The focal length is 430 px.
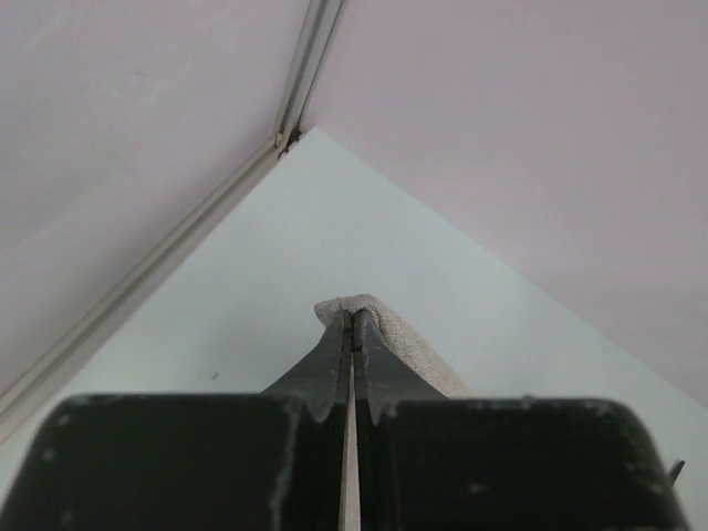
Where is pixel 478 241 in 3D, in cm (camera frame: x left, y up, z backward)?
(-18.3, 4.1, -65.5)

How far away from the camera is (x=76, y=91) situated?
255mm

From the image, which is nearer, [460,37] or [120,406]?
[120,406]

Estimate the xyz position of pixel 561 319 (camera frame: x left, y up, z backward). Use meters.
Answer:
(-0.313, -0.077, -0.662)

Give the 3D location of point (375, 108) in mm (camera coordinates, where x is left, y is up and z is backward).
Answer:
(-24, 213, -574)

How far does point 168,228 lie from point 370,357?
0.47 metres

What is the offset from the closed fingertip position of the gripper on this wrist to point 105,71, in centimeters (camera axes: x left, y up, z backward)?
(15.5, 14.1, -11.7)

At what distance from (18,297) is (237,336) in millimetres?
198

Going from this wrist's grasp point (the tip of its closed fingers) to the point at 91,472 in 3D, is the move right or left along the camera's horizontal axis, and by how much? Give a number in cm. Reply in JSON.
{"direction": "left", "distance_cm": 1.7}

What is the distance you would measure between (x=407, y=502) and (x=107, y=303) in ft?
1.69

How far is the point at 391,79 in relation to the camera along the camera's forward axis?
21.05 inches

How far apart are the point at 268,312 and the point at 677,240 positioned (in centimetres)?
49.2

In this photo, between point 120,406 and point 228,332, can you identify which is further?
point 228,332

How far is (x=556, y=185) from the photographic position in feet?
1.75

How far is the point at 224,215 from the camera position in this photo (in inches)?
21.63

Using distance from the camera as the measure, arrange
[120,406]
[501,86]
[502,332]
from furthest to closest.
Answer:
[502,332] > [501,86] > [120,406]

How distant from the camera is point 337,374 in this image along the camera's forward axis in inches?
3.57

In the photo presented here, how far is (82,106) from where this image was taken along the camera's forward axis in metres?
0.27

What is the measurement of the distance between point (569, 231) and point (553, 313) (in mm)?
151

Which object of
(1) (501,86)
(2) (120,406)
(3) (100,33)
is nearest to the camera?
(2) (120,406)

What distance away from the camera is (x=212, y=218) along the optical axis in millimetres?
547

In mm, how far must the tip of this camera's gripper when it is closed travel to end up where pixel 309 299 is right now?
376

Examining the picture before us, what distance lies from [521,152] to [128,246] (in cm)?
45.9

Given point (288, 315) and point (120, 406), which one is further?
point (288, 315)

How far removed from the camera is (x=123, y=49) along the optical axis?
267 mm

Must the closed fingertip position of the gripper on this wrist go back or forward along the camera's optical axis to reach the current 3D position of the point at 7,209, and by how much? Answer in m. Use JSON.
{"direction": "forward", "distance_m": 0.116}

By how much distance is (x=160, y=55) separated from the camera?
30.3cm
